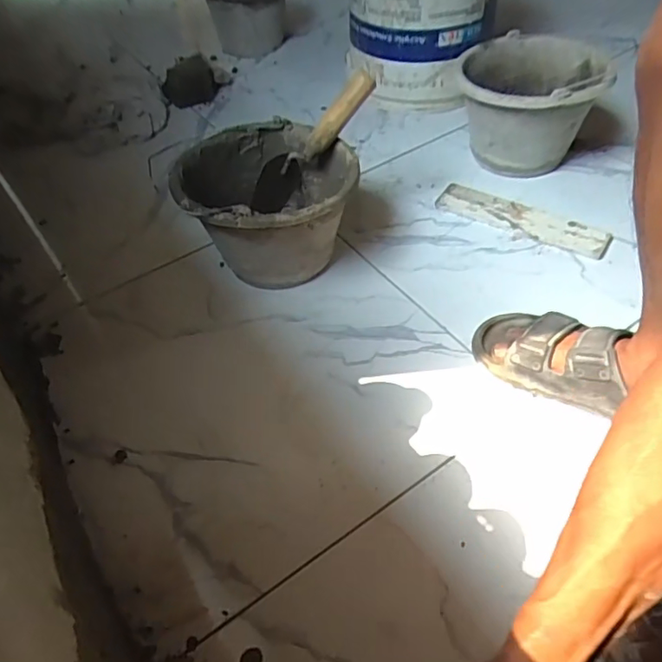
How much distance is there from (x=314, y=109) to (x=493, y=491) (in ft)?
2.927

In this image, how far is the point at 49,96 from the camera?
4.271 feet

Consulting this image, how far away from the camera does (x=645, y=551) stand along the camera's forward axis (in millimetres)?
307

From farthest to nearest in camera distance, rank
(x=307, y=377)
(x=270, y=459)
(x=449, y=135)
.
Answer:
1. (x=449, y=135)
2. (x=307, y=377)
3. (x=270, y=459)

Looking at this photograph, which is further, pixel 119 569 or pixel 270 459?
pixel 270 459

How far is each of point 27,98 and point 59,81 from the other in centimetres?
8.8

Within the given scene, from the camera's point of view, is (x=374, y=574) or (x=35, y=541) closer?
(x=35, y=541)

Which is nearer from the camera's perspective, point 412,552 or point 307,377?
point 412,552

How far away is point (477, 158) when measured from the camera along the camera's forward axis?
3.128 feet

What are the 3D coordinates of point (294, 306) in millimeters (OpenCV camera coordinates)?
(-52, -35, 749)

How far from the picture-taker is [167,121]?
1.120 meters

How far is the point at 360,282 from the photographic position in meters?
0.784

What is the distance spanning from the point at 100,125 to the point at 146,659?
940mm

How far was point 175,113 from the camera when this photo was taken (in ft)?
3.692

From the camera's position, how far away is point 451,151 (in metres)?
1.004

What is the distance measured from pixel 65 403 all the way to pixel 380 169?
2.112 feet

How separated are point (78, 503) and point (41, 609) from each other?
26.9cm

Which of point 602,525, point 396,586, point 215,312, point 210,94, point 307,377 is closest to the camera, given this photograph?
point 602,525

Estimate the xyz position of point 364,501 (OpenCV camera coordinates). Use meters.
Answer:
(0.035, 0.180, 0.564)

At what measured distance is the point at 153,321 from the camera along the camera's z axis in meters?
0.745

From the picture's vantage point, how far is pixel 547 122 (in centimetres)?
81.8

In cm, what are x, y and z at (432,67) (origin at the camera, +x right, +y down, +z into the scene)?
(19.6, -50.8, 102.8)

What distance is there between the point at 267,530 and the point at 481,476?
234 millimetres
